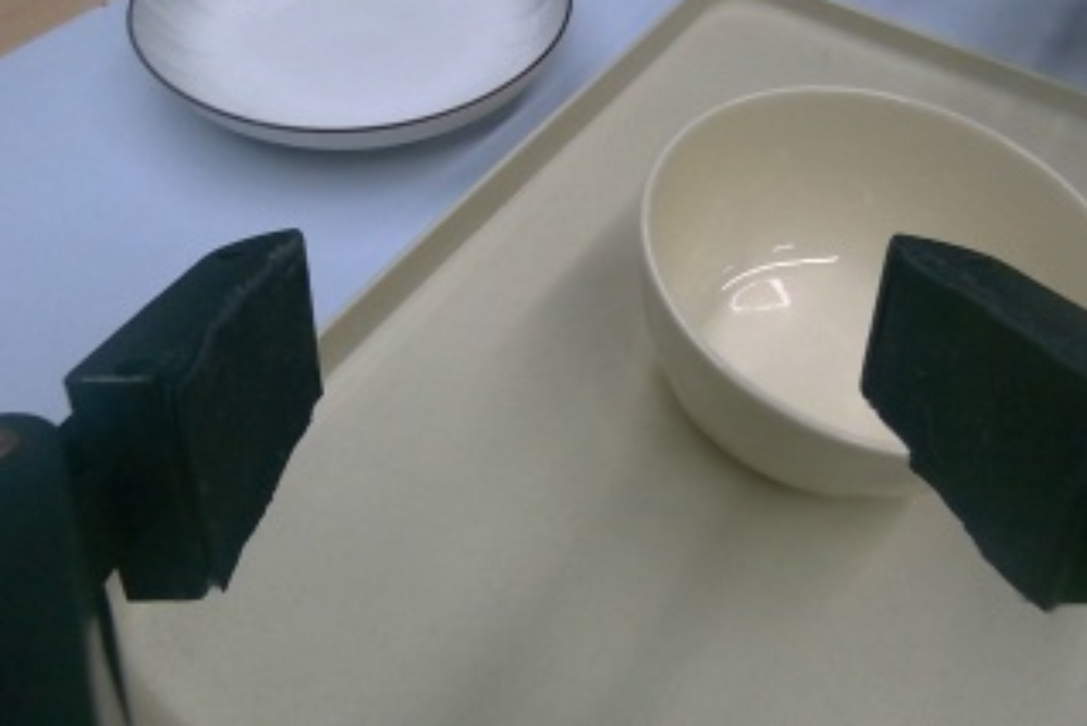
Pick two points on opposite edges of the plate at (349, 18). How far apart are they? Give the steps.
True size ≈ 17.2 cm
Opposite edges: (127, 28), (563, 28)
Size in the image = 563 − 127 = 436 px
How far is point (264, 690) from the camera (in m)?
0.18
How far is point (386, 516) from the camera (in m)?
0.21
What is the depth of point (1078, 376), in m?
0.07
